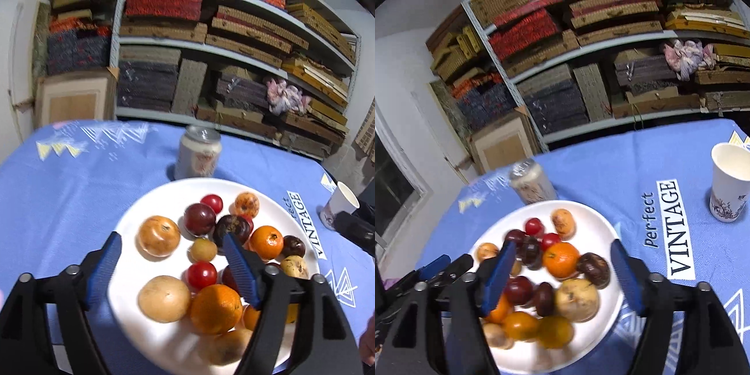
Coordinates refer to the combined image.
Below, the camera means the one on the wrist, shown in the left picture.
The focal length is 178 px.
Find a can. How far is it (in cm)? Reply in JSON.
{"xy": [199, 156], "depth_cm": 24.1}
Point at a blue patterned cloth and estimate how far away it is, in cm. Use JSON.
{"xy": [59, 202], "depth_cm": 22.2}
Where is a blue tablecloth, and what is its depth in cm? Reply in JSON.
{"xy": [59, 188], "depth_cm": 24.1}
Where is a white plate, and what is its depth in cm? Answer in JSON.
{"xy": [146, 329], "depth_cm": 11.5}
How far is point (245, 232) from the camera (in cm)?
18.2
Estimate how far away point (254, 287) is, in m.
0.063
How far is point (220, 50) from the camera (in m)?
0.806
